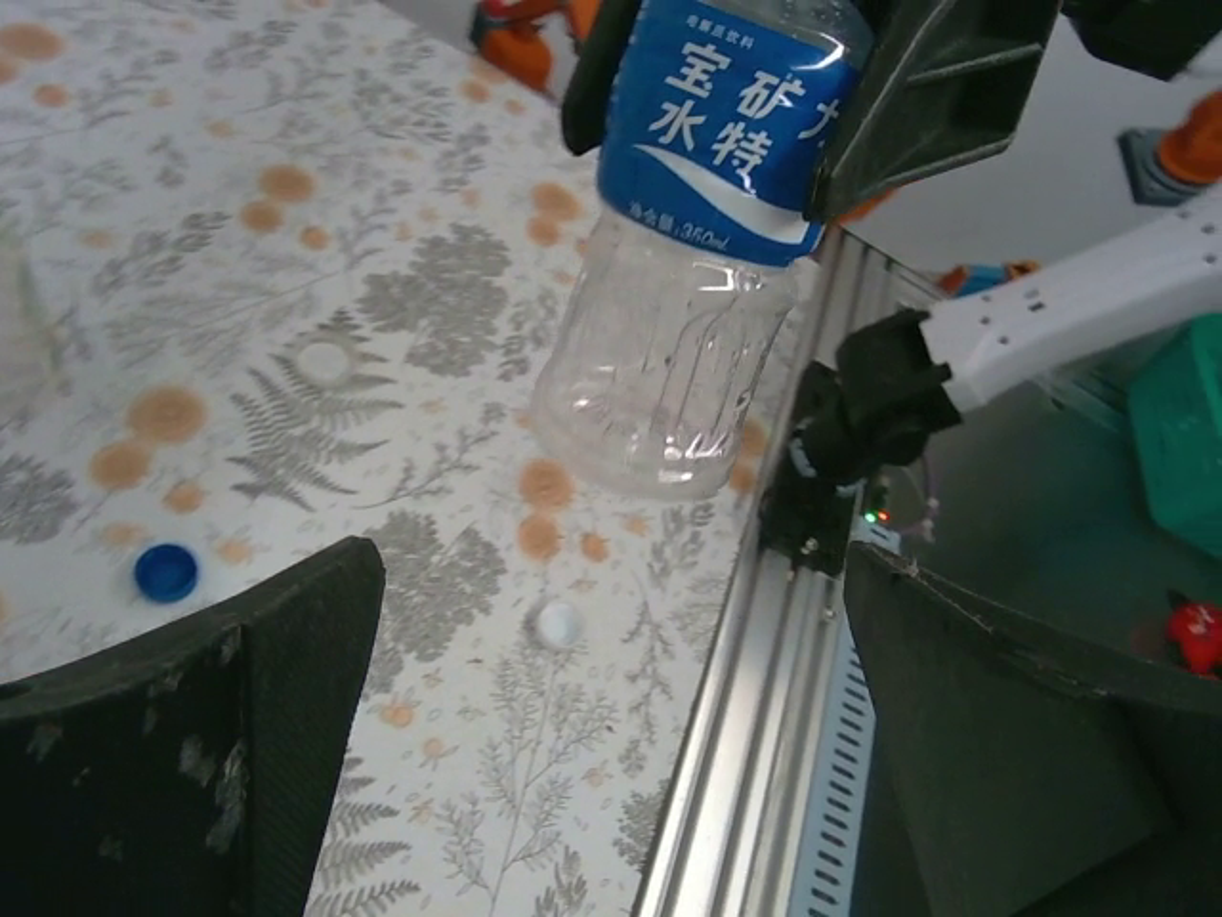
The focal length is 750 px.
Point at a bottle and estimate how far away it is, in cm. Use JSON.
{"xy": [732, 90], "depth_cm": 15.6}
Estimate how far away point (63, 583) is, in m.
0.385
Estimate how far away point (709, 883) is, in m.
0.430
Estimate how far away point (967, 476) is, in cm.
68.1
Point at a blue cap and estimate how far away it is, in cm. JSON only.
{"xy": [167, 572], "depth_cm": 40.0}
